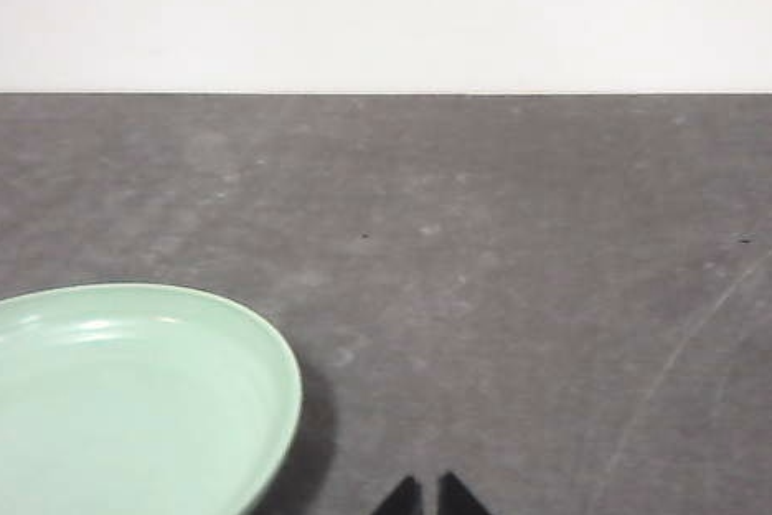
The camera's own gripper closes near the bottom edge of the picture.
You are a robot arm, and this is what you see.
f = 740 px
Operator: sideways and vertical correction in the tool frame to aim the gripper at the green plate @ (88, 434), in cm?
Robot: 13.9 centimetres to the left and 8.2 centimetres down.
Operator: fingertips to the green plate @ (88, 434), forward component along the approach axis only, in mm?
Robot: 165 millimetres.
